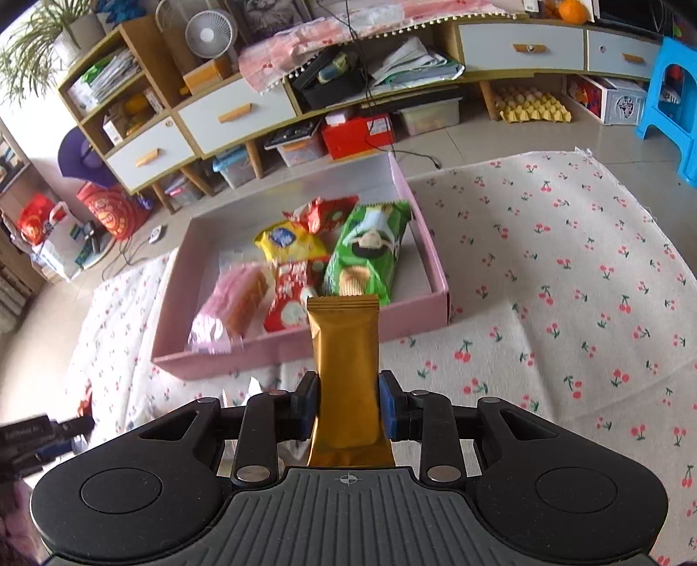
Checking: how far is point 261,290 from my camera right now? Reply in plain English. That's 27.0 cm.
Which is farther away in this picture, point 171,116 or the cloth at 566,279? Reply in plain English. That would be point 171,116.
Estimate the camera's range to the green chip bag at 370,253. Reply in plain English. It's 24.6 cm away.
From the camera, how far is point 558,304? Reply in plain English. 22.1 cm from the camera.
